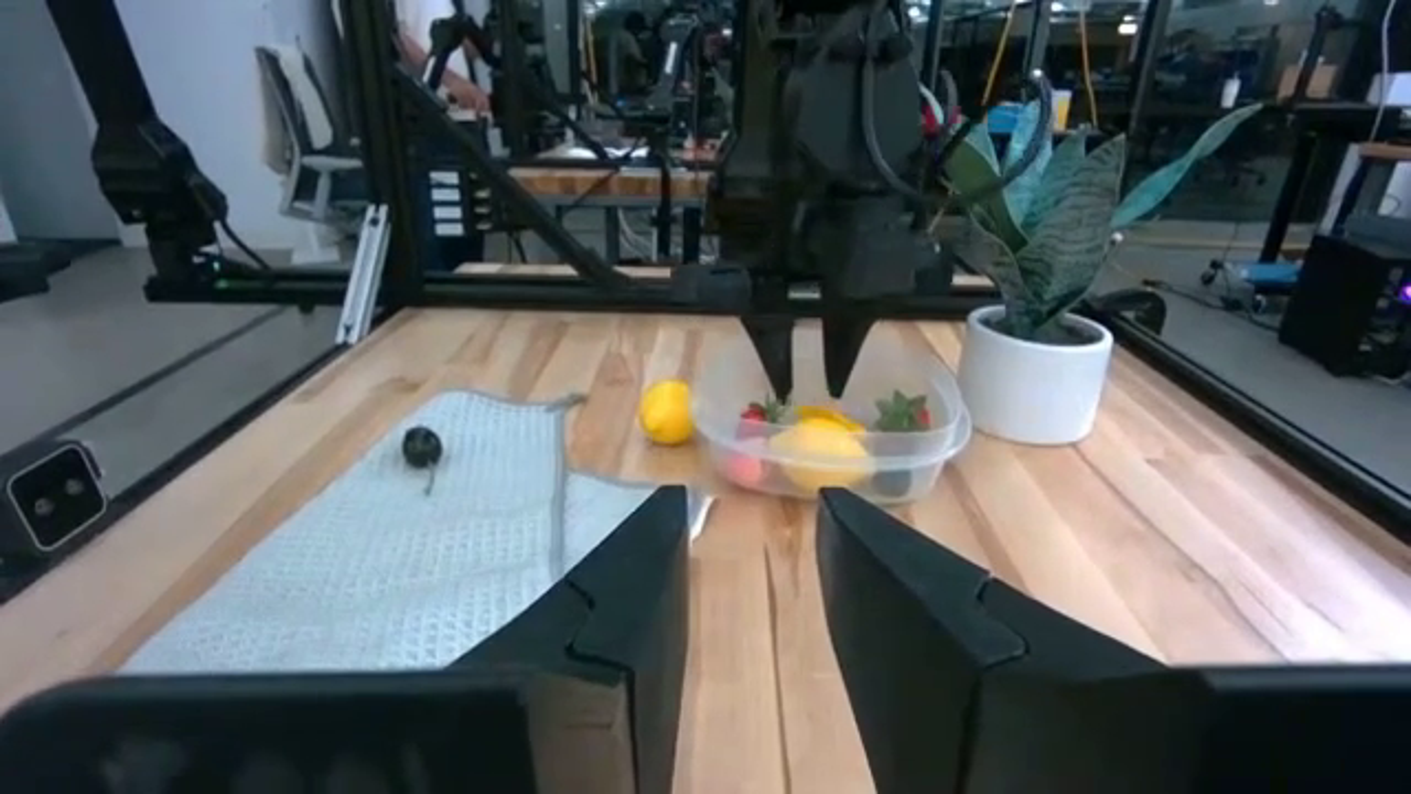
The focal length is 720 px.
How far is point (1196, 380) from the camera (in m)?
0.58
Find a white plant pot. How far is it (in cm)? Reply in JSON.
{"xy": [1030, 384], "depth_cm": 48.2}
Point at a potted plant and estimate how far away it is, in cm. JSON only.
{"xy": [1046, 223], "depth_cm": 43.8}
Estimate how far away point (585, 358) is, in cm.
63.4
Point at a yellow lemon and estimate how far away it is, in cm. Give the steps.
Position in the image: (664, 409)
Edge pixels: (664, 382), (664, 444)
Size in pixels = 444 - 382 = 62 px
Physical size ≈ 4.1 cm
Distance from the camera = focal length * physical size / size in pixels = 720 * 4.1 / 62 = 47.6 cm
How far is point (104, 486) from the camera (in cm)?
39.9
